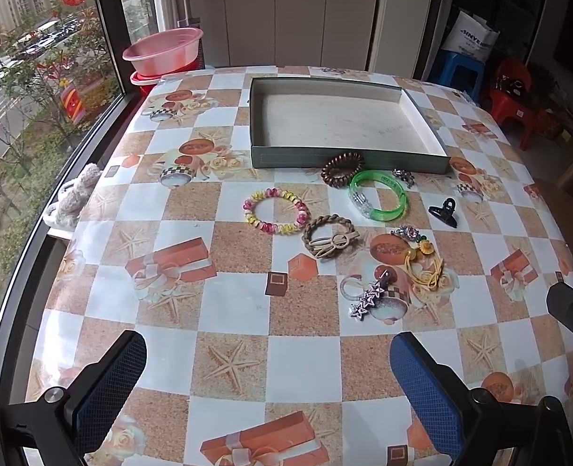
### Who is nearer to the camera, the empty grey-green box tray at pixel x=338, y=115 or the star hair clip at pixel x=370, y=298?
The star hair clip sits closer.

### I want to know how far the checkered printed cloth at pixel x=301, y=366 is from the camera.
I'd say 9.4 in.

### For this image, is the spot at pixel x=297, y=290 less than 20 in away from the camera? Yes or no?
Yes

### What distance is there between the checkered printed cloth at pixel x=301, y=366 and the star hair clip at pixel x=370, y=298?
approx 3.6 in

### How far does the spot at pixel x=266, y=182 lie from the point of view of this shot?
The depth is 14.4 in.

